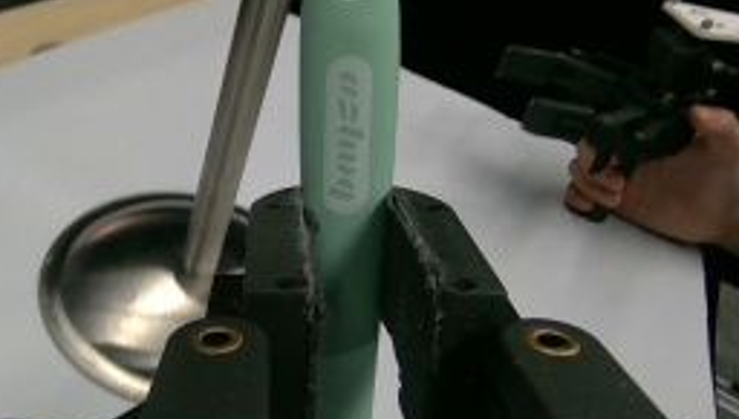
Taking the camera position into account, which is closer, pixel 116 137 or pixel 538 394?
pixel 538 394

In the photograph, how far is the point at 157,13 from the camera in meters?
0.562

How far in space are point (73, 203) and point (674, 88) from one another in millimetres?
391

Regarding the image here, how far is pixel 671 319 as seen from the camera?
44.4cm

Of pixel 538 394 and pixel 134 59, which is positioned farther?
pixel 134 59

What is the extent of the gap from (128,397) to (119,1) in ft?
1.552

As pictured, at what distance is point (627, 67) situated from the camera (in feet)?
1.579

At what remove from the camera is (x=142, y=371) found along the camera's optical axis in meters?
0.269

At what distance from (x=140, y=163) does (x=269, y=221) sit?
0.326 meters

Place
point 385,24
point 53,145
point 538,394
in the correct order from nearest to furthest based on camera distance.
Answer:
point 538,394, point 385,24, point 53,145

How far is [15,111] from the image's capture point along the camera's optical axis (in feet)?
1.263

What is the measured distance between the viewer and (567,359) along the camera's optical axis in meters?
0.070

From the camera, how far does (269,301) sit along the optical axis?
0.074 metres

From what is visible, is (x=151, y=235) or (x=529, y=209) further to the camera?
(x=529, y=209)

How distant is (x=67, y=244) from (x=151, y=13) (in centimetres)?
36.9

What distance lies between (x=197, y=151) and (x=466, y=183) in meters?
0.208

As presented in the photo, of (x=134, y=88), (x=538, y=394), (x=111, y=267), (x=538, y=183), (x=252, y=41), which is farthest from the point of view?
(x=538, y=183)

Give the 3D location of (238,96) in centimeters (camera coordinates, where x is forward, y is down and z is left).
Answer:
(25.1, -4.6, 5.4)

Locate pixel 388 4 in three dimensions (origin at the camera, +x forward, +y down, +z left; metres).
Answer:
(0.089, -0.029, -0.002)

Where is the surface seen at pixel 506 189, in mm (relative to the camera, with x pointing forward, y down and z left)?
(513, -16, -107)

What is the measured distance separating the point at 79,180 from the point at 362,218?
314 millimetres

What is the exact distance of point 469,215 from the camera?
18.38 inches

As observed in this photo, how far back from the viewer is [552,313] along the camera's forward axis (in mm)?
411
